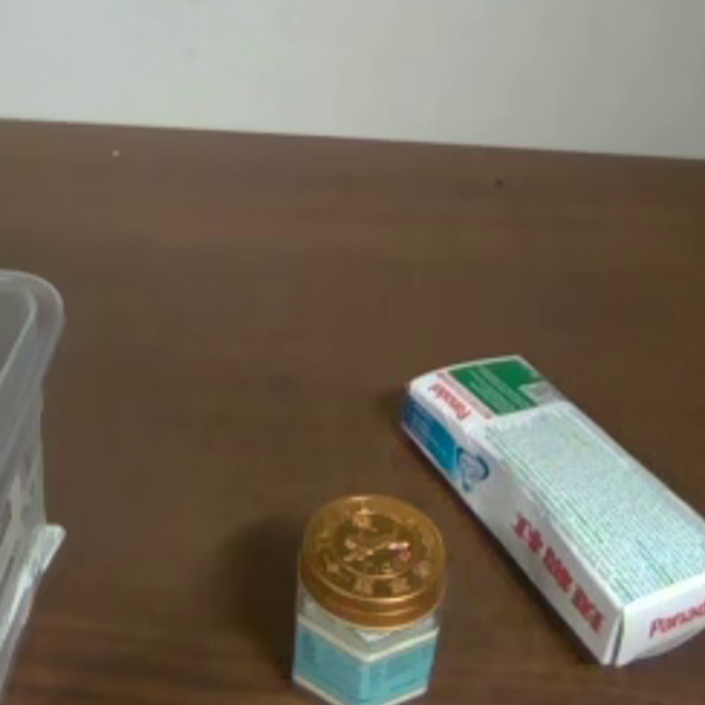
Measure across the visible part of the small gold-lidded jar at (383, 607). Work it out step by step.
Actual span ≈ 3.7 cm
Edge pixels: (299, 603), (438, 610)
Apparent span = sqrt((438 - 299)^2 + (610 - 603)^2) = 139 px
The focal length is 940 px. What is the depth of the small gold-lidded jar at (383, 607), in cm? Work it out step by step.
Depth = focal length * actual span / apparent span = 940 * 3.7 / 139 = 25.0 cm
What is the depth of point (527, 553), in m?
0.303
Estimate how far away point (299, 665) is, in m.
0.269
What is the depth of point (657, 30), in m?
0.580
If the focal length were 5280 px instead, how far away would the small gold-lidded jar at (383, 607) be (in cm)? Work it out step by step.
Depth = focal length * actual span / apparent span = 5280 * 3.7 / 139 = 140.5 cm
